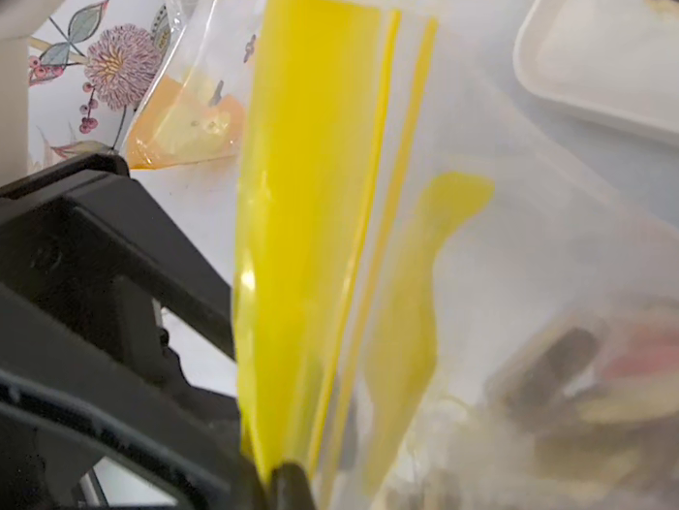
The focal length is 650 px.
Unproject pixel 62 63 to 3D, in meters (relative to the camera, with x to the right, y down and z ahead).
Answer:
(-0.302, -0.194, 0.651)

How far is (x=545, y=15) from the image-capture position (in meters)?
0.308

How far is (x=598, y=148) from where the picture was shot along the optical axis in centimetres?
28.4

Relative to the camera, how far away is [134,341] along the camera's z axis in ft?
0.491

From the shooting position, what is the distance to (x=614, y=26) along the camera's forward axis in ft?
0.946

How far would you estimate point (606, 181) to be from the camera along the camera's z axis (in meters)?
0.277

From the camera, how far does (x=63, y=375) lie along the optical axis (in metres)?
0.105

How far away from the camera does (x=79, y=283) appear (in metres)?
0.149

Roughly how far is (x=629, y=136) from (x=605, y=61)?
1.34 inches

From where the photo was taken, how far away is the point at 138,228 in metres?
0.142

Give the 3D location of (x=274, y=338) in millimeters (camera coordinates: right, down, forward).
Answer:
(-11, 11, 102)

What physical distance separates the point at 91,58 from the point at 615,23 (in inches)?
21.83
